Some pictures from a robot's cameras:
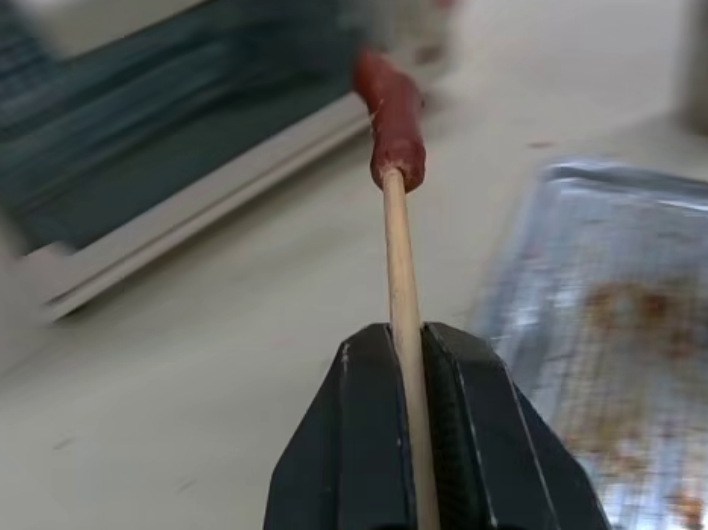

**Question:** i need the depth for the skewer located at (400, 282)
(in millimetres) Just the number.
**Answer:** 109

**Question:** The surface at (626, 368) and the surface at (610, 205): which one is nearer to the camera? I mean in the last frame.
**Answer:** surface at (626, 368)

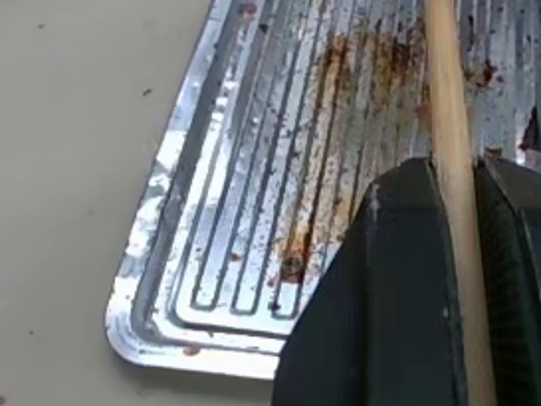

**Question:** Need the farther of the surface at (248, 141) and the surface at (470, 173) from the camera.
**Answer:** surface at (248, 141)

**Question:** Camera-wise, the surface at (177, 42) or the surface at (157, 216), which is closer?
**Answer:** surface at (157, 216)

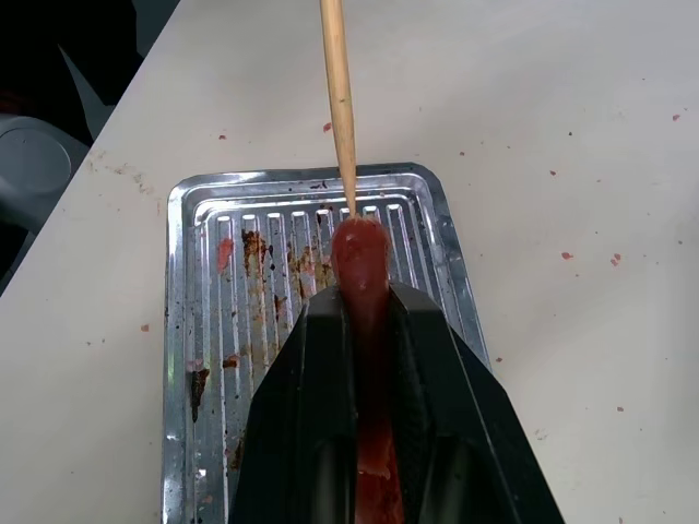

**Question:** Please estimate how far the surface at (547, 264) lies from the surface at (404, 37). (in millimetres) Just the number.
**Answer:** 165

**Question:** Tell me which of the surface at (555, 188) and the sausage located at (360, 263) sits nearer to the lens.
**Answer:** sausage located at (360, 263)

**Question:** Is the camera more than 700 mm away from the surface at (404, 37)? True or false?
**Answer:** false

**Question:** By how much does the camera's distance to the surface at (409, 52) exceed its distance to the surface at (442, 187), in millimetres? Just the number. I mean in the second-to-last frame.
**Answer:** 208

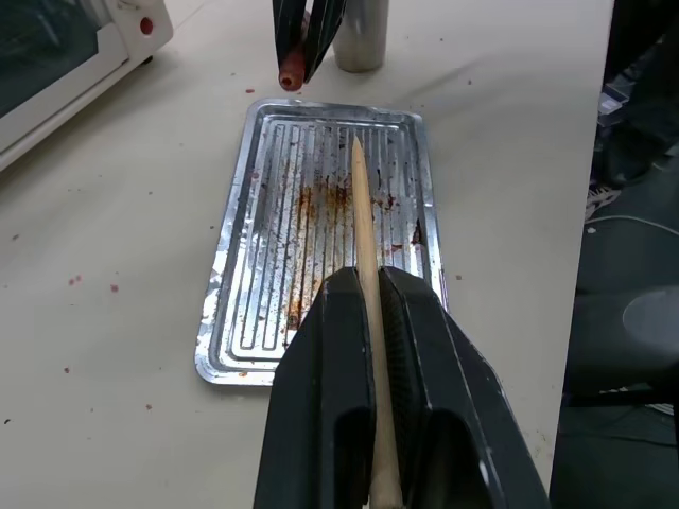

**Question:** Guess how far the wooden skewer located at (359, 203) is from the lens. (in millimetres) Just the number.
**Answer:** 130

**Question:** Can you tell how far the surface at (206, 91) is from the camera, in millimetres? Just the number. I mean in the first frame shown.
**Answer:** 328

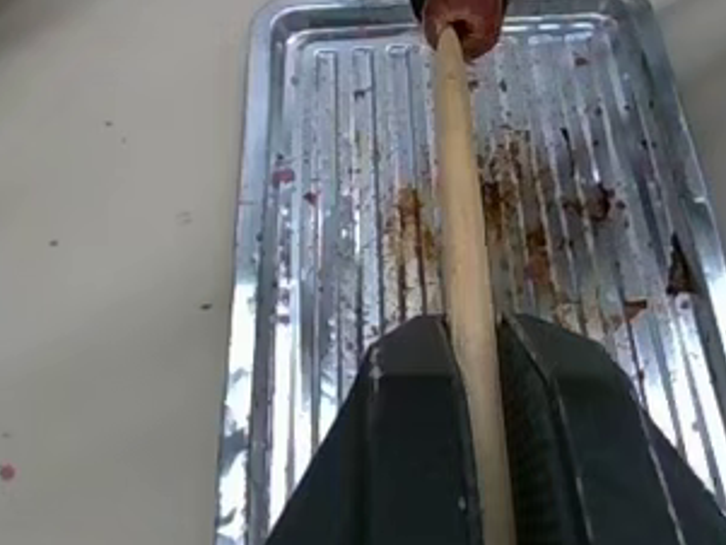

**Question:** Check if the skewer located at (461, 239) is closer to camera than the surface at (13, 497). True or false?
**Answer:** true

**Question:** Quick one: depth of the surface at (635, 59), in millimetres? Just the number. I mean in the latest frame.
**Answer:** 320

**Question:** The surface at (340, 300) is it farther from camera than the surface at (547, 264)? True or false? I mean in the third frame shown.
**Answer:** false

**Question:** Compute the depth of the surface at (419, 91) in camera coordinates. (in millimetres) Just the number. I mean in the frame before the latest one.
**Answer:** 368

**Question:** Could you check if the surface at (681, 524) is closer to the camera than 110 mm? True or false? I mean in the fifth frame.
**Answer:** true

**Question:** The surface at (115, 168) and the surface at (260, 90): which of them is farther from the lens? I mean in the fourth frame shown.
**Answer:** surface at (260, 90)

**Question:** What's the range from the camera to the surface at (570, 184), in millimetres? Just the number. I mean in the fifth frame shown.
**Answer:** 293

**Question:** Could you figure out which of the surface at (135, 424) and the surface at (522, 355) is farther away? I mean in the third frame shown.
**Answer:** surface at (522, 355)

